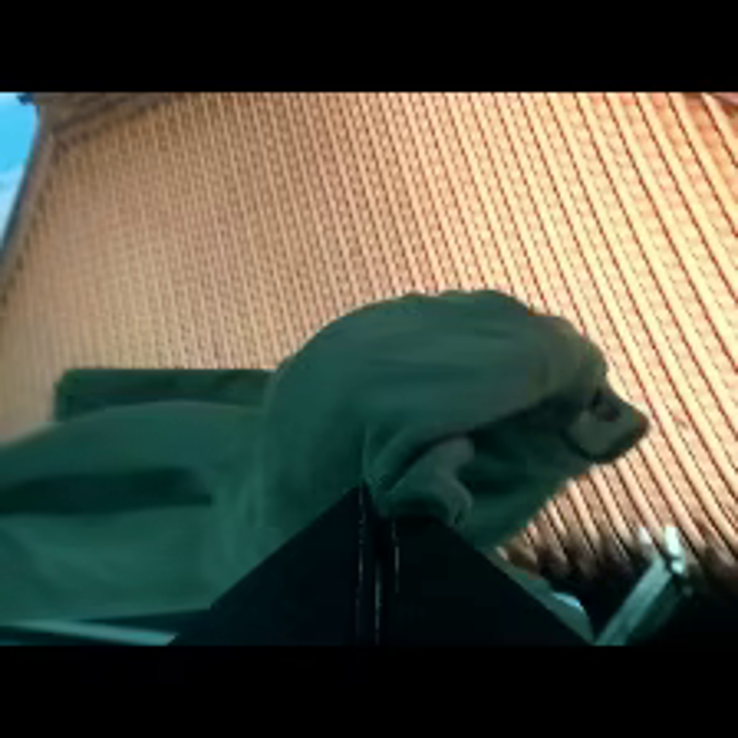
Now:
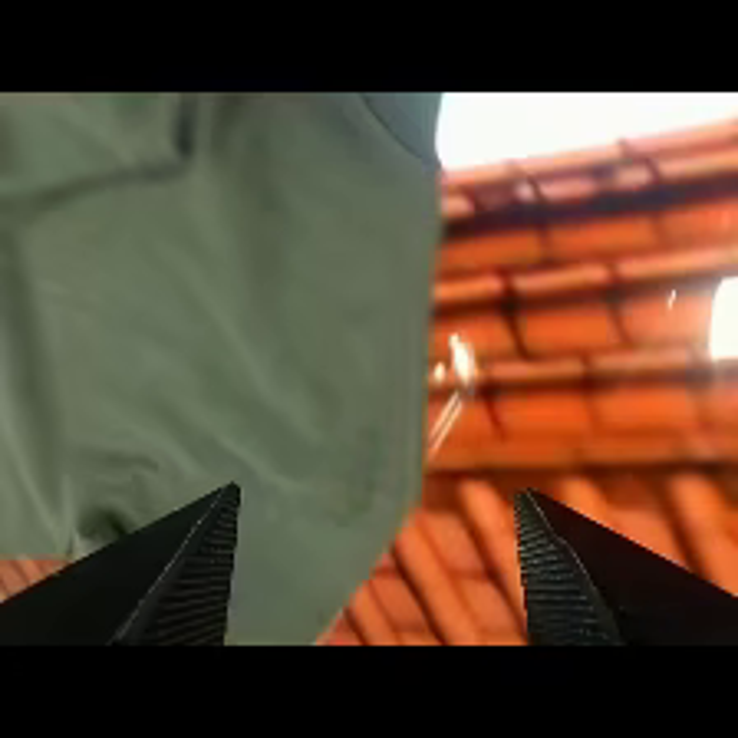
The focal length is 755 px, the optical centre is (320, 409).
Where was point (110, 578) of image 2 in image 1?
on the gripper
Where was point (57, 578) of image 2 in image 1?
on the gripper
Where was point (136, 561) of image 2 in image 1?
on the gripper
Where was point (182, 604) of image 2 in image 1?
on the gripper
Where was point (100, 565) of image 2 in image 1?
on the gripper
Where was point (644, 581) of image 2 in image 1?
on the gripper
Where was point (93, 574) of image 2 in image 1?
on the gripper
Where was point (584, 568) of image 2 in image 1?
on the gripper
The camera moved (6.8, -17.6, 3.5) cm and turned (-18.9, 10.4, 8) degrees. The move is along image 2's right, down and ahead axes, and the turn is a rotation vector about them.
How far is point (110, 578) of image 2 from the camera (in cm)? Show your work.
Match in image 1: it moves with the camera, so can't triangulate
Depth ≈ 12.3 cm
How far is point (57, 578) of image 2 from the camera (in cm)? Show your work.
Match in image 1: it moves with the camera, so can't triangulate
Depth ≈ 12.3 cm
